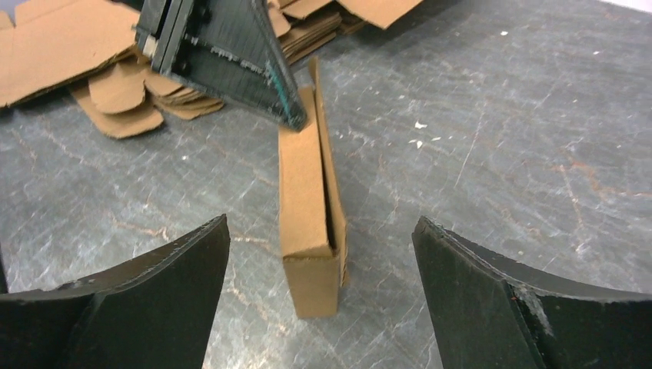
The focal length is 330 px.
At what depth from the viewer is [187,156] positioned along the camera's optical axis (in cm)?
31.8

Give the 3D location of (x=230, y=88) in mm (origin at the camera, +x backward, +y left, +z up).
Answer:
(-190, 54, 56)

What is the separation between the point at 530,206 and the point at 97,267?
337 millimetres

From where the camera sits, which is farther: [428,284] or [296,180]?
[296,180]

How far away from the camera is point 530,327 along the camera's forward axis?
2.58 inches

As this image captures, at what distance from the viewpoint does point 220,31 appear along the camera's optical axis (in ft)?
0.588

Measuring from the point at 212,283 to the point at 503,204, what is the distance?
0.736 ft

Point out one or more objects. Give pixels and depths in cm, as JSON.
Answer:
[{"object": "table", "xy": [500, 115], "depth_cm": 31.6}, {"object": "paper box", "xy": [304, 192], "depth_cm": 17.4}]

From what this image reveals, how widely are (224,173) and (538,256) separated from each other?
0.257m

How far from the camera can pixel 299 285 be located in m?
0.174

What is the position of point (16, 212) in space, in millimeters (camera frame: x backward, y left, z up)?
(-294, 275, -24)

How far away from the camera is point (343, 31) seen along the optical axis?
1.402 ft

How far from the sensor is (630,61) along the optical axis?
350 mm

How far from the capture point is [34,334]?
0.052 m

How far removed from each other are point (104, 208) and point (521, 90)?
41.4 cm

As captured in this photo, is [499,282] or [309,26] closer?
[499,282]

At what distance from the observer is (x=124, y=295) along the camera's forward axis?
7.1 centimetres

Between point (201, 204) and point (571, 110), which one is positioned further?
point (571, 110)
